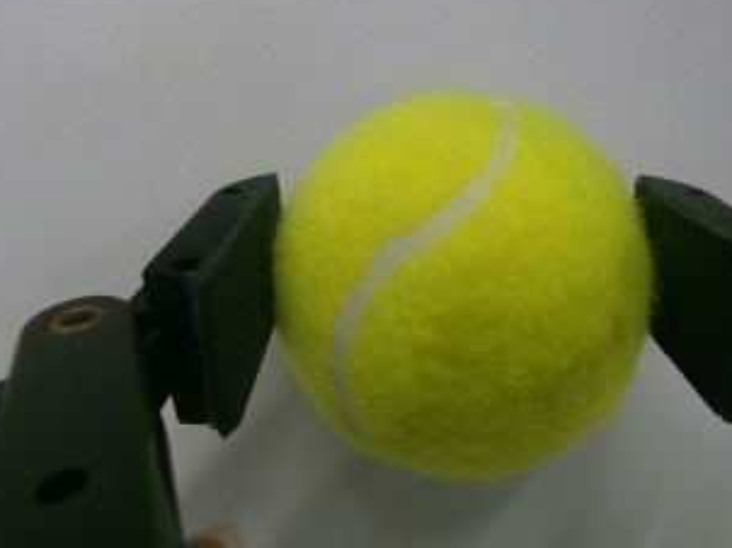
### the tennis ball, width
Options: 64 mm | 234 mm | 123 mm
64 mm

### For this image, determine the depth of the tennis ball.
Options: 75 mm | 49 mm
75 mm

